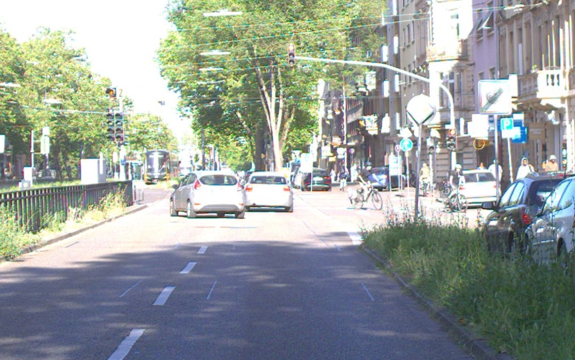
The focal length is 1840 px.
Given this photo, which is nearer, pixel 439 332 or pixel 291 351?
pixel 291 351

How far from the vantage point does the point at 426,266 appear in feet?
79.5

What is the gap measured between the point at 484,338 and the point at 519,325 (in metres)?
1.00

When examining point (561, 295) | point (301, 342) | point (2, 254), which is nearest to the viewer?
point (561, 295)

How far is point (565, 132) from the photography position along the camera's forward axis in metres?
71.9

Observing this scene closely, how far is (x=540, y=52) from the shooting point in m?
77.7

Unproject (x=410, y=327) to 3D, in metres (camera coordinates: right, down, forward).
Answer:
(1.23, 1.46, 18.28)

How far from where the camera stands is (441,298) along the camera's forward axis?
20996 mm

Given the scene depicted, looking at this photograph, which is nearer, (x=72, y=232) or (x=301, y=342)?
(x=301, y=342)

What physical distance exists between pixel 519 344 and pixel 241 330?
4.14 m

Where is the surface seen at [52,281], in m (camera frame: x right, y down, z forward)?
(-3.12, 1.35, 24.44)

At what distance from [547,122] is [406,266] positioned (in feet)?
167

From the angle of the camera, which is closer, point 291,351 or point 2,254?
point 291,351

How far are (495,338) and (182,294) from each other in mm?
7641

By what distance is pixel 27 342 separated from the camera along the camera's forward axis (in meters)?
16.2

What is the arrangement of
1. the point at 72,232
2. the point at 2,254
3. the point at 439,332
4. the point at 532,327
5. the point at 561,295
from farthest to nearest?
the point at 72,232 → the point at 2,254 → the point at 439,332 → the point at 561,295 → the point at 532,327

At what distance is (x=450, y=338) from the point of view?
56.3ft

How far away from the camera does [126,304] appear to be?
20.6 m

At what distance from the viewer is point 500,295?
1670 cm

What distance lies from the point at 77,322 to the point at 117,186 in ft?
119

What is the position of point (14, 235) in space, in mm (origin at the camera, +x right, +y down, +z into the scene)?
(-4306, 869, 29004)

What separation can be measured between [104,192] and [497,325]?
3432 centimetres

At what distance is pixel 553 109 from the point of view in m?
71.9
